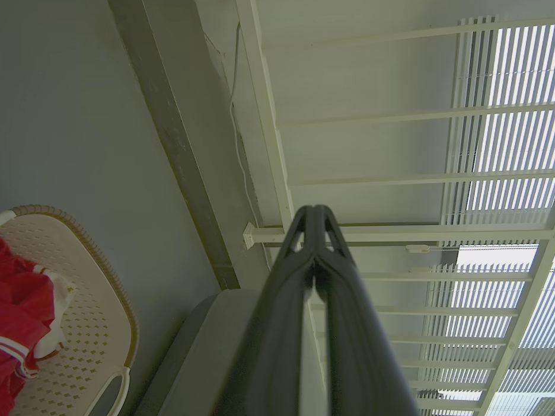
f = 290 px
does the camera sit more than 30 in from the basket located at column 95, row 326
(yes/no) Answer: no
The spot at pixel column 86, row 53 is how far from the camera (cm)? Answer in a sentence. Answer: Measured from the camera, the spot at pixel column 86, row 53 is 53.8 cm away.
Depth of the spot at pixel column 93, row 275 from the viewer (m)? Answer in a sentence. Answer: Relative to the camera, the spot at pixel column 93, row 275 sits at a depth of 0.424 m.
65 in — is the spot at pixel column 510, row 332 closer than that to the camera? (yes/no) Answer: yes
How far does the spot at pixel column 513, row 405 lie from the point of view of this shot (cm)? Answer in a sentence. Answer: In camera coordinates, the spot at pixel column 513, row 405 has a depth of 142.3 cm.
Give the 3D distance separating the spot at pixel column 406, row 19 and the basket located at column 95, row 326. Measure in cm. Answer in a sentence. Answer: Taking depth into account, the spot at pixel column 406, row 19 and the basket located at column 95, row 326 are 98.6 cm apart.
